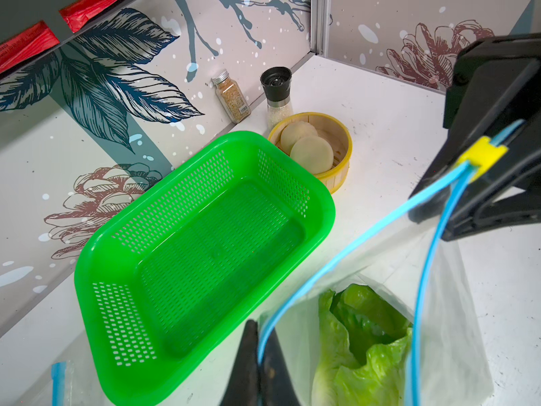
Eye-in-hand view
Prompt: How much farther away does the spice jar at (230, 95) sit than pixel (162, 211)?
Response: 13.0 cm

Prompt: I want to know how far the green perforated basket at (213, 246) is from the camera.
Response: 43.0 cm

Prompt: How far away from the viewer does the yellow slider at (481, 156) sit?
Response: 9.5 cm

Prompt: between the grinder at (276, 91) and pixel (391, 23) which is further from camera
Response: Pixel (391, 23)

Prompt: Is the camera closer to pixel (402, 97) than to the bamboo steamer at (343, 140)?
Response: No

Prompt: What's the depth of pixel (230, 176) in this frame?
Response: 48.0 cm

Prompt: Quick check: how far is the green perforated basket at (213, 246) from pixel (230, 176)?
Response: 14.2 cm

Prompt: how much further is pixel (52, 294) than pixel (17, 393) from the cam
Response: 7.4 cm

